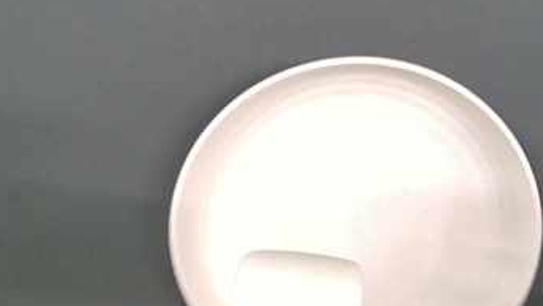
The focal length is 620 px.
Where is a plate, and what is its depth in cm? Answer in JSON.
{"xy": [370, 161], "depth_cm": 33.6}
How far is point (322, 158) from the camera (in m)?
0.336
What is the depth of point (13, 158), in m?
0.342
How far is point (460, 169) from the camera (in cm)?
33.5
